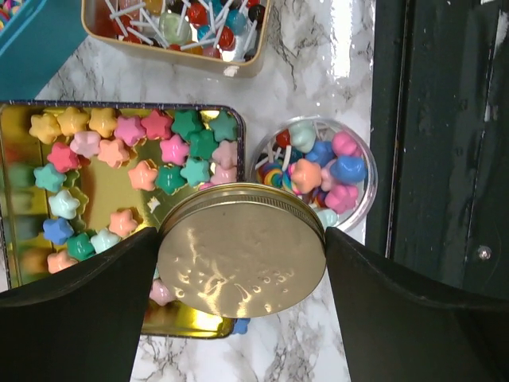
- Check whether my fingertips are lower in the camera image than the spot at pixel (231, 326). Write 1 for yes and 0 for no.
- 0.
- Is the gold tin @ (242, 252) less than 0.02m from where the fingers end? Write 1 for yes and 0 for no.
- 1
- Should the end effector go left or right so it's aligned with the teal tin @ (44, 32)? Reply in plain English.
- With respect to the fingers, the teal tin @ (44, 32) is located on the left.
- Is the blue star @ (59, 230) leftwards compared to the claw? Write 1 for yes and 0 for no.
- 1
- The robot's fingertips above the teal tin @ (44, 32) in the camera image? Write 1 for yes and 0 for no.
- 0.
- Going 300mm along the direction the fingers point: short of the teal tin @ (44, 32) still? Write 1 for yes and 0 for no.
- 0
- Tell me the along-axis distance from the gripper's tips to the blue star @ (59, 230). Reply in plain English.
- Moving straight along its axis, the tool tip reaches the level of the blue star @ (59, 230) after 5.9cm.
